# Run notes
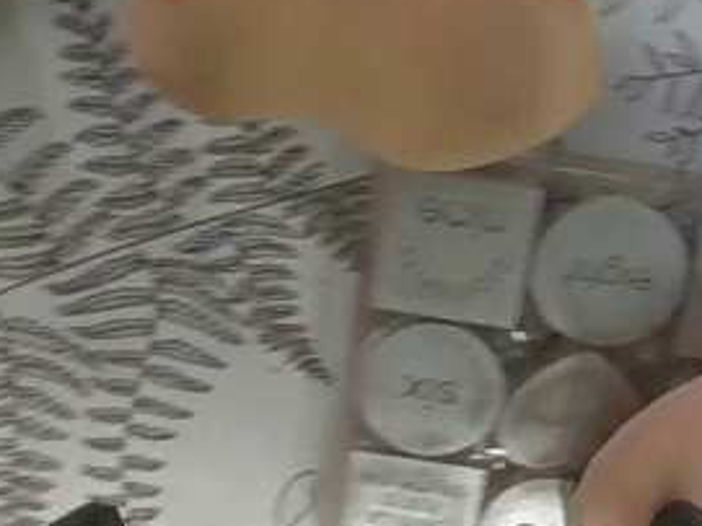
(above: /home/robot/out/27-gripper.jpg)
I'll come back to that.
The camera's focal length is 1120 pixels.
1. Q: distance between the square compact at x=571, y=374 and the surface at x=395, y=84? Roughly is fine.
0.05 m
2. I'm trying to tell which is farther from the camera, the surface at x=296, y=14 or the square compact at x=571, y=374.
the square compact at x=571, y=374
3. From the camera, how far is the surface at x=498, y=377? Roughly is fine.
0.15 m
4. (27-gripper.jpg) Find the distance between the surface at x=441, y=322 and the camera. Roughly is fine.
0.15 m
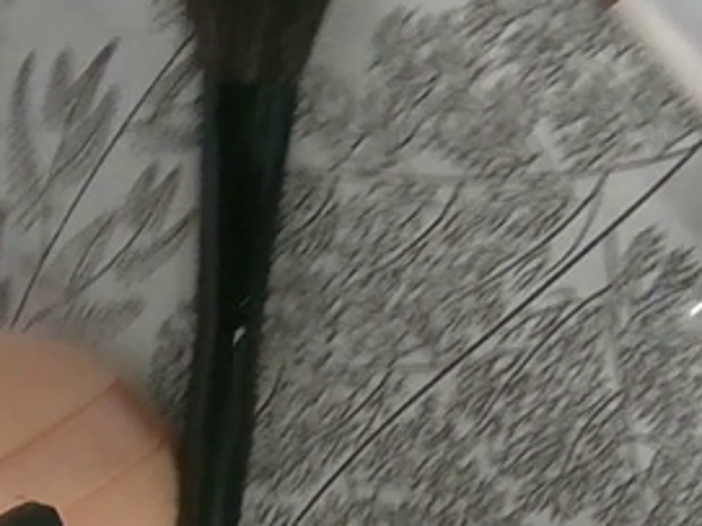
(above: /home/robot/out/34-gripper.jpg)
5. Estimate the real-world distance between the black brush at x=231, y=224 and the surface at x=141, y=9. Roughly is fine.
0.04 m
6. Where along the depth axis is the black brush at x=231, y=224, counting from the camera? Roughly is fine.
0.18 m
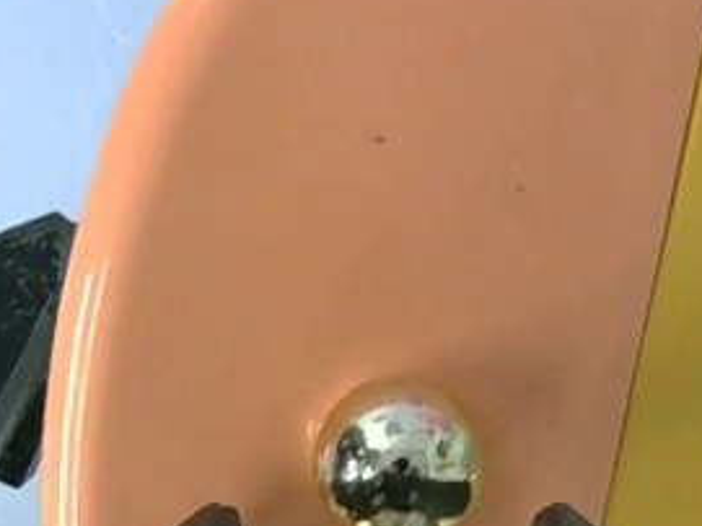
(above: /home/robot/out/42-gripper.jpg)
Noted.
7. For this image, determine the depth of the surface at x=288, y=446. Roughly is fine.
0.15 m
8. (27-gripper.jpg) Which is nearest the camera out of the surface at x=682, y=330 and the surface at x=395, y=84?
the surface at x=395, y=84
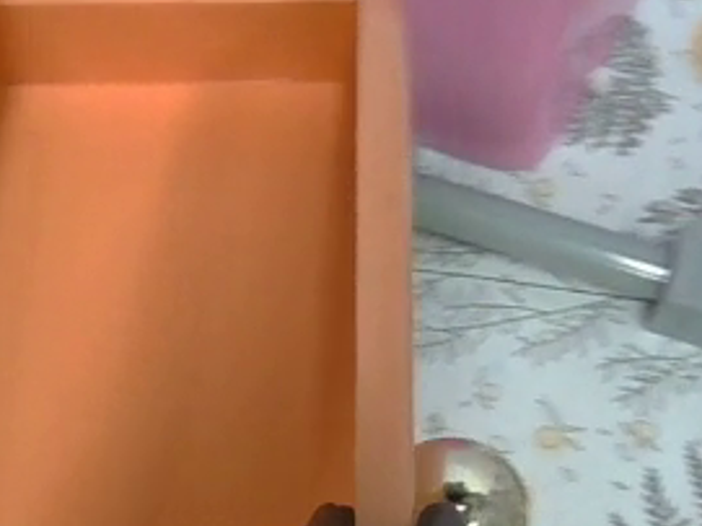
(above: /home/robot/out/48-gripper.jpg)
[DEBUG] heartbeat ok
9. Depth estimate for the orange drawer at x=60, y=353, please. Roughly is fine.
0.19 m
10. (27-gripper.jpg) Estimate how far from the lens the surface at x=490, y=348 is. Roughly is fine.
0.15 m
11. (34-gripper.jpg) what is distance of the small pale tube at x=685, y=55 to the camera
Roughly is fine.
0.17 m
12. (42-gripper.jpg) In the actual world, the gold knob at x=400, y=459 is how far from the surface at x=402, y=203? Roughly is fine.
0.03 m
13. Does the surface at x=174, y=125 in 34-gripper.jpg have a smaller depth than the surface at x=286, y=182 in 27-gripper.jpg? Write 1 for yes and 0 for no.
0
